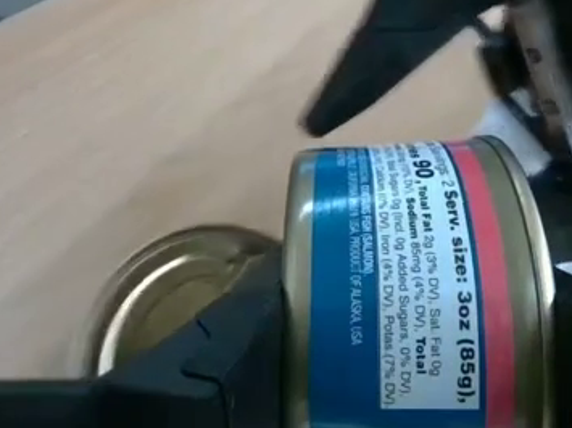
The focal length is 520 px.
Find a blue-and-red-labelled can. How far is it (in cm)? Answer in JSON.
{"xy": [419, 272], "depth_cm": 8.1}
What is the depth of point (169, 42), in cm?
21.6
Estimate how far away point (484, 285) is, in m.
0.080
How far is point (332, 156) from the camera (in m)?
0.101
